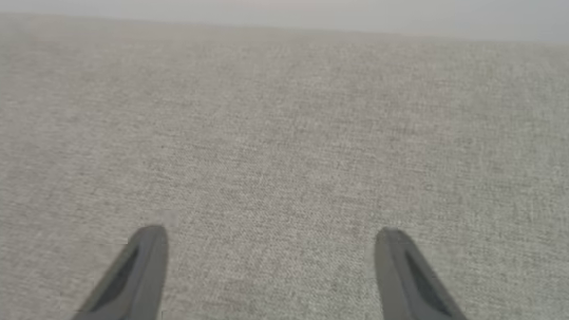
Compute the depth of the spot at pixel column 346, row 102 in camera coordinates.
approximately 23.8 cm
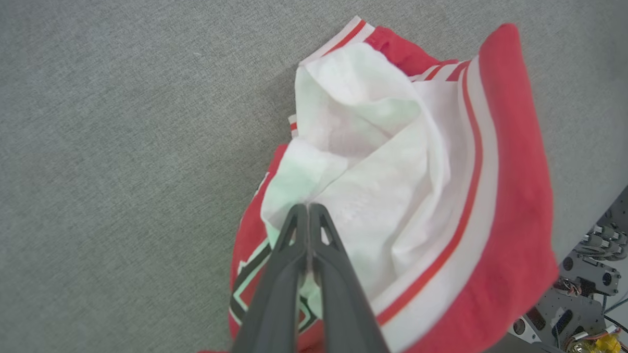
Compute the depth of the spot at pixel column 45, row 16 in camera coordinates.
approximately 14.4 cm
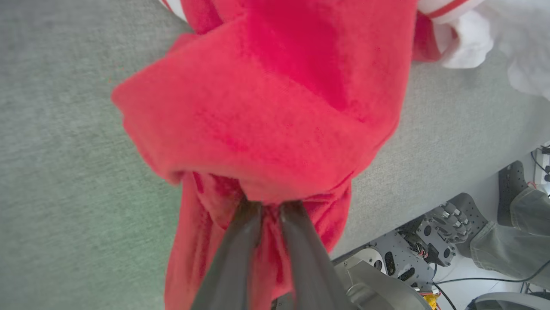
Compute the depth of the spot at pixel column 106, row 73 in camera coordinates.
approximately 9.0 cm
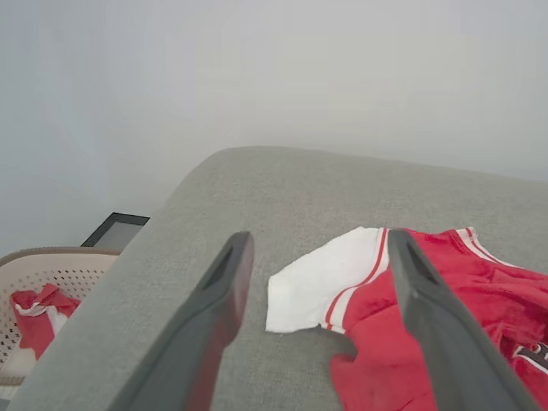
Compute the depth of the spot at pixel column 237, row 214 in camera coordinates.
approximately 40.1 cm
